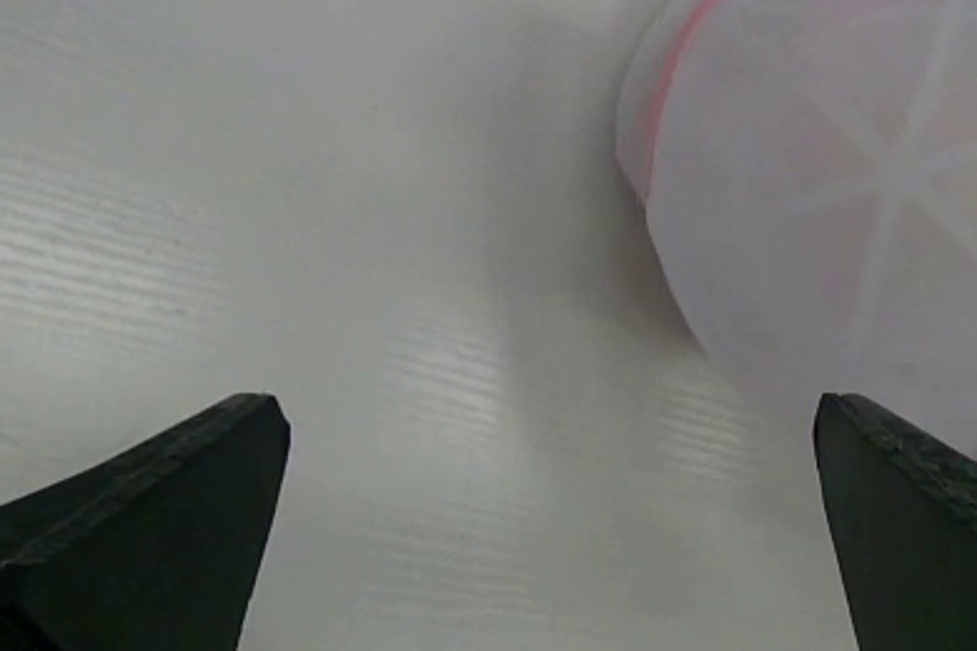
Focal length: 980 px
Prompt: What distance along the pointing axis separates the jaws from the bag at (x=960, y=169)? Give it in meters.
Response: Approximately 0.092 m.

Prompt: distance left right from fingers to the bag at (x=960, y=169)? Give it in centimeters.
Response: Looks like 9.6 cm right.

